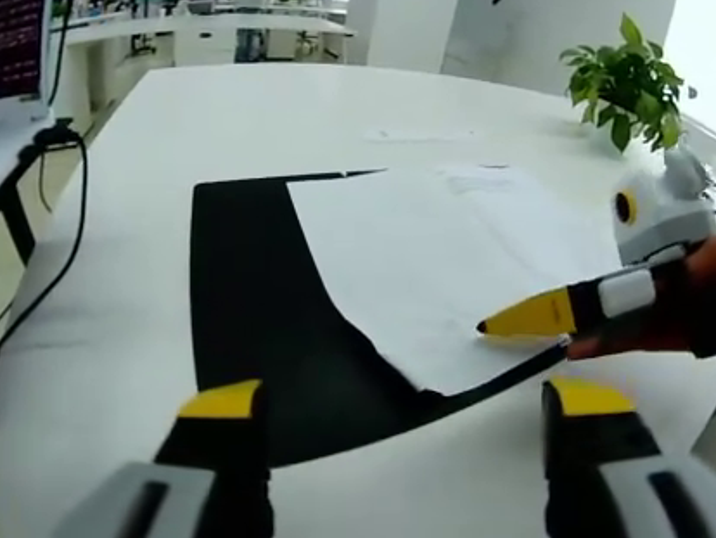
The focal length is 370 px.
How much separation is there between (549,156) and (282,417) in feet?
2.242

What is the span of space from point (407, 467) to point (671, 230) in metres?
0.223

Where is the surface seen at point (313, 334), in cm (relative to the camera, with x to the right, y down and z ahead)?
(-3.3, 4.8, 26.4)

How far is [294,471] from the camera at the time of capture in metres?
0.187

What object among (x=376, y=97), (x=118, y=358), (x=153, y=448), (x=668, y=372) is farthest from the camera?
(x=376, y=97)

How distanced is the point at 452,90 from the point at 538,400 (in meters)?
0.965

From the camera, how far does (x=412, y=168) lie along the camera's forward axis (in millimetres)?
484

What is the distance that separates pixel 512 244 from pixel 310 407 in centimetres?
26.7

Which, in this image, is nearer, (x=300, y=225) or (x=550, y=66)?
(x=300, y=225)

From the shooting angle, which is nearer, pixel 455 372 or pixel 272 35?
pixel 455 372

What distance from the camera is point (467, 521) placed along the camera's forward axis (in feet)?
0.550

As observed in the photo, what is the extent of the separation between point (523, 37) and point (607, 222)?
3.016m

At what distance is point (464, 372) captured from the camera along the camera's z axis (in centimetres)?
24.6

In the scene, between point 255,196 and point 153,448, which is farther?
point 255,196

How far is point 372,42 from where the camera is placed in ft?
8.101

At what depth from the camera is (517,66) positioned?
2655 millimetres

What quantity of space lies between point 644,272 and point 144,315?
34.5 cm

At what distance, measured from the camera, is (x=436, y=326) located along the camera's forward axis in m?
0.276

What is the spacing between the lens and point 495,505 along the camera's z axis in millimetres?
175

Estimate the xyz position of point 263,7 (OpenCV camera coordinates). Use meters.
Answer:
(-1.263, -3.063, 3.474)

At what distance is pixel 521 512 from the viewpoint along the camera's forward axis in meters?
0.170

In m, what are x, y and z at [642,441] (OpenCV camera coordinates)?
(0.064, 0.045, 0.060)

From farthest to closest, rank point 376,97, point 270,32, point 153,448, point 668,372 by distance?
point 270,32
point 376,97
point 668,372
point 153,448
